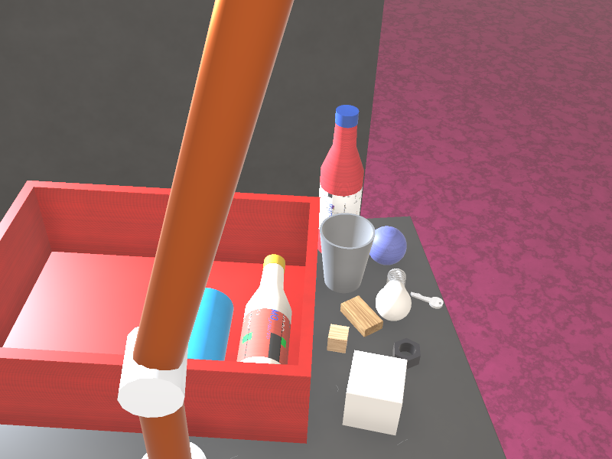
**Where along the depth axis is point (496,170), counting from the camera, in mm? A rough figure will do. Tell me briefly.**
It's 2515 millimetres away.

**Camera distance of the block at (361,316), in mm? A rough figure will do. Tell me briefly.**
869 millimetres or so.

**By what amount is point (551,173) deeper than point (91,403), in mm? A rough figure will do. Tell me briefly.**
Around 1802 millimetres, I think.

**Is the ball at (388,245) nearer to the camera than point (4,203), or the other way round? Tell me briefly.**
The nearer one is the ball at (388,245).

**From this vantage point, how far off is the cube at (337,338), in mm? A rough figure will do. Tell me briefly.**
I'd estimate 827 millimetres.

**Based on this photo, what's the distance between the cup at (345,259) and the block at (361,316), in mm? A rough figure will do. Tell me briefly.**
Just about 78 millimetres.

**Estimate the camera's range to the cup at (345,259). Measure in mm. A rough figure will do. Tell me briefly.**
Roughly 870 millimetres.

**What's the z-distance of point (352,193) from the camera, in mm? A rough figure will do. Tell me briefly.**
Close to 905 millimetres.

